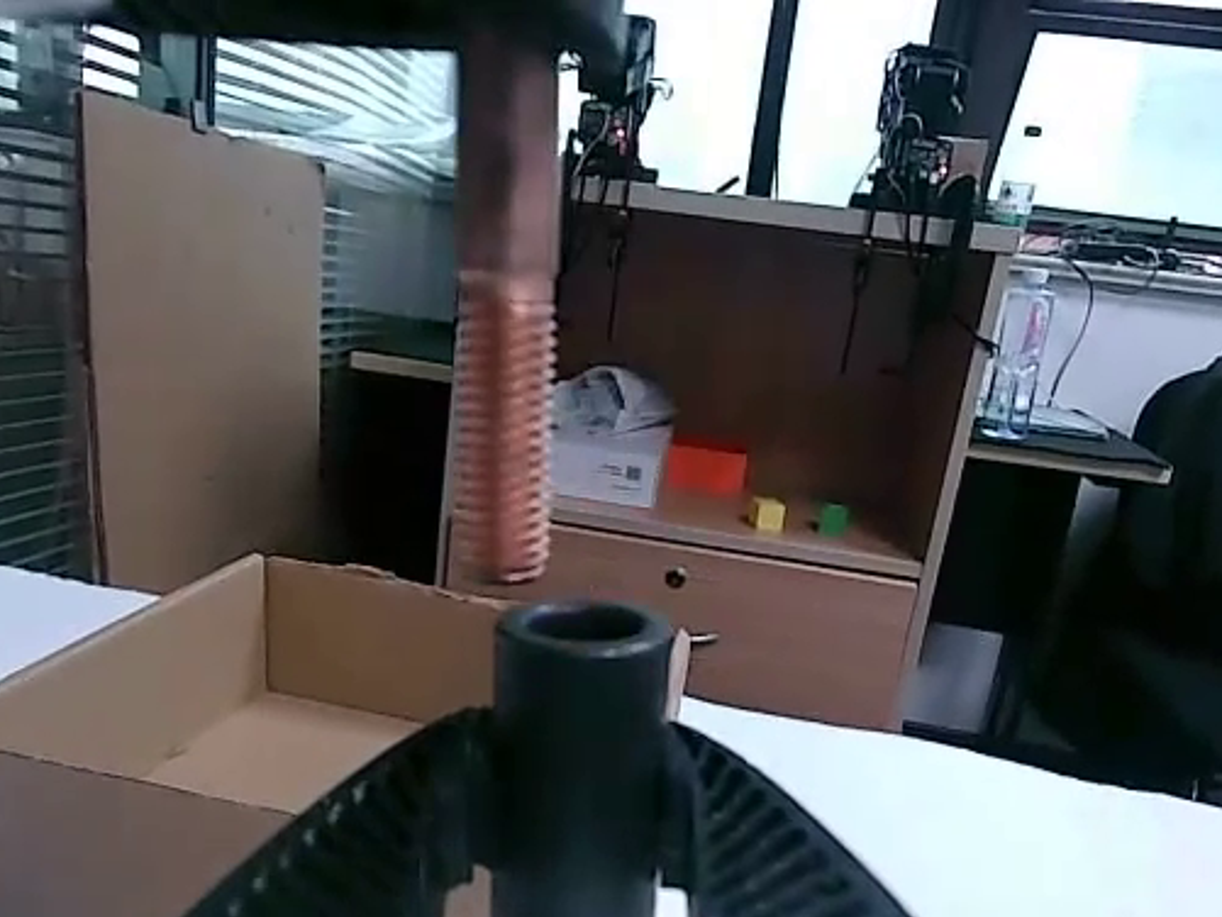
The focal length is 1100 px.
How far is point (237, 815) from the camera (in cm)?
22.9
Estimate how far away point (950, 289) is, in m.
1.073
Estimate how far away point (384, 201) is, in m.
1.825
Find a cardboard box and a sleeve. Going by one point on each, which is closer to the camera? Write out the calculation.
Cardboard box: pixel (125, 842), depth: about 23.6 cm
Sleeve: pixel (581, 808), depth: about 12.2 cm
Compare the depths: 12.2 < 23.6
Closer: sleeve
